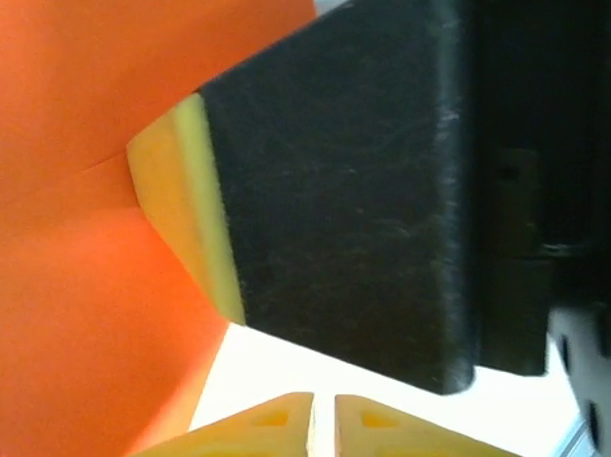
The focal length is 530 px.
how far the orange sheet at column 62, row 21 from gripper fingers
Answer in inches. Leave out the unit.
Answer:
3.3
